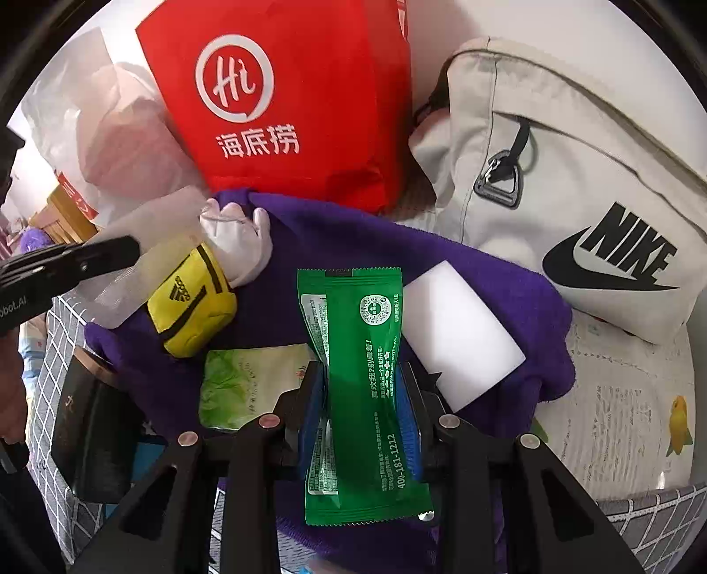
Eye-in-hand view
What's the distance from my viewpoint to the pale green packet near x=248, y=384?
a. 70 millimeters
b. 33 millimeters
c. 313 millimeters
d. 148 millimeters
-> d.
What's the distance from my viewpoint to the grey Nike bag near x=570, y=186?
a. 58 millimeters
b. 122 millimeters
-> b.
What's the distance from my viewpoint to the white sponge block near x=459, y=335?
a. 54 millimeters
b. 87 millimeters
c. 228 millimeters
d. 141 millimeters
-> d.
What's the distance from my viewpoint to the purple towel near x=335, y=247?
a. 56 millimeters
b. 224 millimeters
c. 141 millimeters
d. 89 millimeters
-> b.
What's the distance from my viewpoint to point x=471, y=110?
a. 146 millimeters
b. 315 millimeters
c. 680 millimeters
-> a.
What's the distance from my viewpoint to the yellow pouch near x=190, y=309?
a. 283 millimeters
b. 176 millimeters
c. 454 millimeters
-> b.
